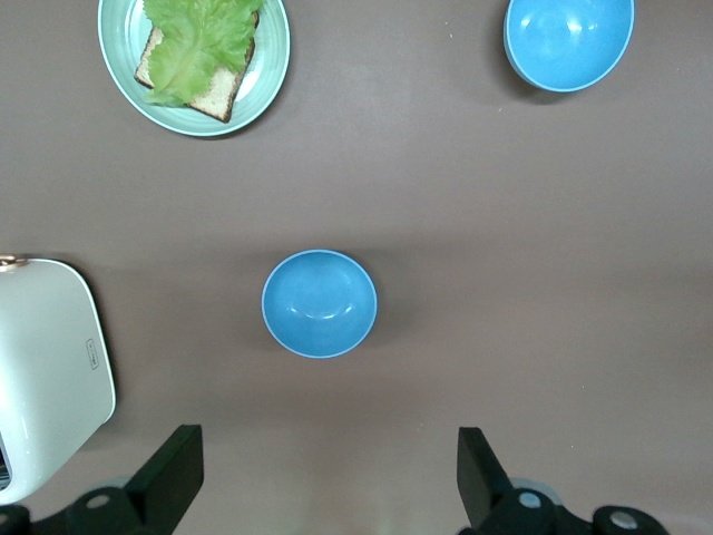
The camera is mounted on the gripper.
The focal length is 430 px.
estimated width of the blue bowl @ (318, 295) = 13.4 centimetres.
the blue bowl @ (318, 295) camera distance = 54.6 centimetres.
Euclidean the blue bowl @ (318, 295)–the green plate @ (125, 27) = 36.4 centimetres.
